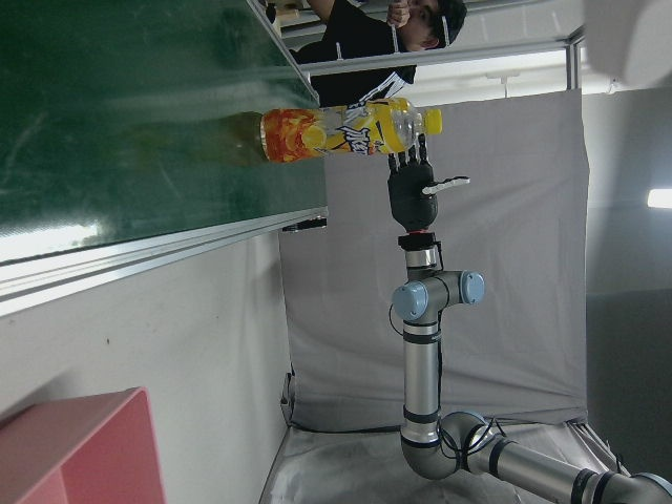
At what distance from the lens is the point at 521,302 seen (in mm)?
1473

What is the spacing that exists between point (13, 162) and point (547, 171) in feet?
4.742

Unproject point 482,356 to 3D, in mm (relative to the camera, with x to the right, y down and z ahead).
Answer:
(450, 326, 1507)

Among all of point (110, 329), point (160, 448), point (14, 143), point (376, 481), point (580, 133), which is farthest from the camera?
point (580, 133)

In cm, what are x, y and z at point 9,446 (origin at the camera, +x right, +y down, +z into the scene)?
(-25.8, 15.4, 37.9)

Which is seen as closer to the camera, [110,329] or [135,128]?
[135,128]

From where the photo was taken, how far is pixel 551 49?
4.658ft

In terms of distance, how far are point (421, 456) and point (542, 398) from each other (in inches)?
25.10

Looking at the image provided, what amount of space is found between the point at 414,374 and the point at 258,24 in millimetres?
753

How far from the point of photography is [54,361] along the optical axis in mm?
488

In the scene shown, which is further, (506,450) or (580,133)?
(580,133)

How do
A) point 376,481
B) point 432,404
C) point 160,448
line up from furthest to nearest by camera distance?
point 376,481, point 432,404, point 160,448

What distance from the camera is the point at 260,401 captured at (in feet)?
3.947

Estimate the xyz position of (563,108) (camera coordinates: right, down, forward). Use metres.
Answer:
(0.644, -0.409, 1.382)

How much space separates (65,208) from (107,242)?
1.32 inches

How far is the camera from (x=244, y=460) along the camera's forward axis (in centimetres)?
104.2

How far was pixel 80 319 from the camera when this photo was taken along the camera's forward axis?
1.752ft

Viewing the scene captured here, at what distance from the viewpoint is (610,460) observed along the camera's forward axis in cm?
129.1

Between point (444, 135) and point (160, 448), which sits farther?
point (444, 135)

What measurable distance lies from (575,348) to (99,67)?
61.01 inches

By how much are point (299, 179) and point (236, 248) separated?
0.320 metres

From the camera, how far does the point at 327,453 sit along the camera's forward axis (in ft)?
4.493

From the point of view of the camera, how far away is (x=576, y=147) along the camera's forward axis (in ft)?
4.577
